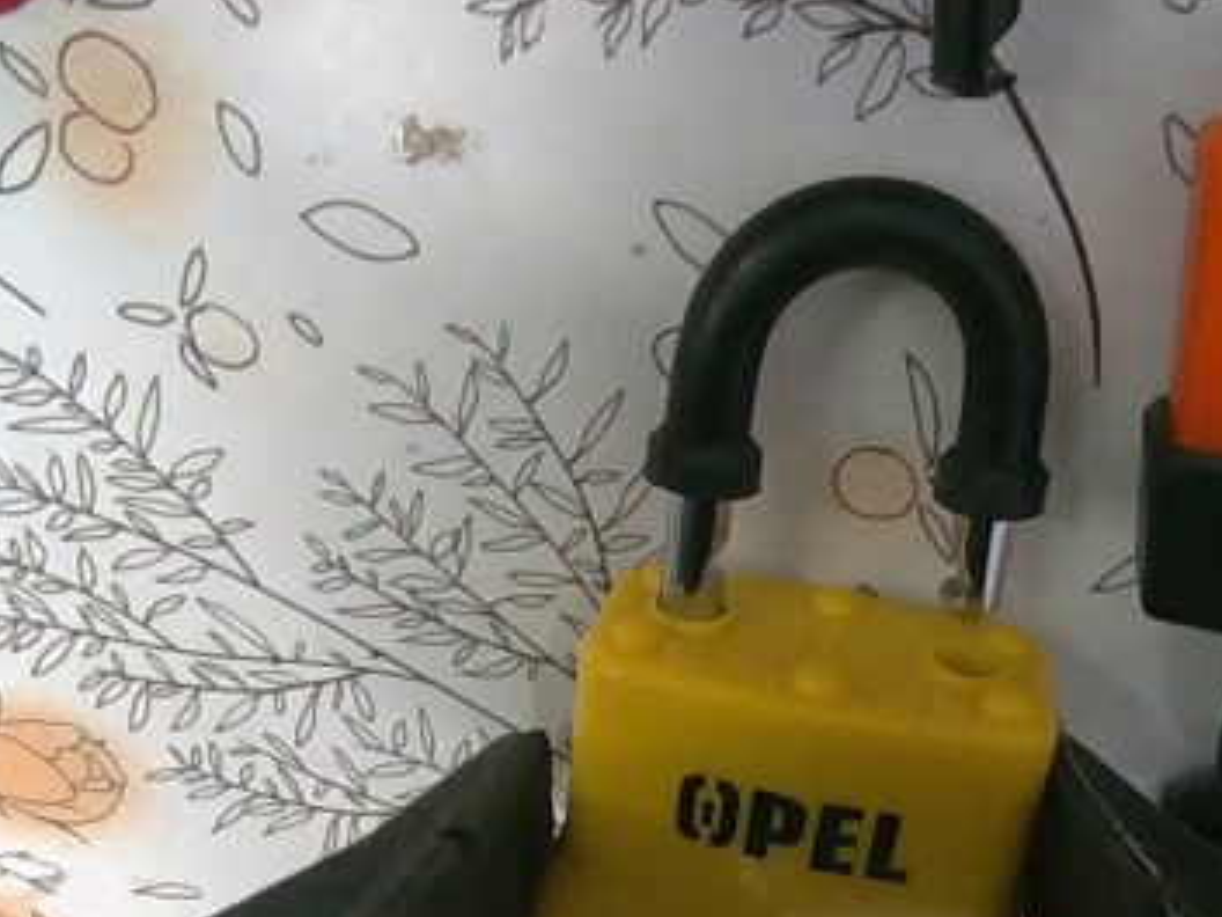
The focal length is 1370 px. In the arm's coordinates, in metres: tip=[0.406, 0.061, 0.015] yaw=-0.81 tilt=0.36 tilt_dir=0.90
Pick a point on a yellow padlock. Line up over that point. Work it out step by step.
Yellow padlock: pixel (796, 824)
Where the gripper would land: (783, 760)
Offset right in the picture ~ 0.003 m
Offset up in the picture ~ 0.011 m, after correcting for the viewing angle (in raw pixels, the point is below the landing spot)
Picture right, in the arm's axes = (cos(yaw), sin(yaw)) = (cos(-0.81), sin(-0.81)) = (0.689, -0.724)
Picture up, in the arm's axes = (-sin(yaw), cos(yaw)) = (0.724, 0.689)
Move = offset right * picture right + offset up * picture up = 0.003 * (0.689, -0.724) + 0.011 * (0.724, 0.689) = (0.010, 0.005) m
Goal = tip + move = (0.406, 0.061) + (0.010, 0.005) = (0.416, 0.066) m
Length of the move = sqrt(0.010**2 + 0.005**2) = 0.011 m
Lined up before moving (within 0.02 m)? 0.011 < 0.02, so yes
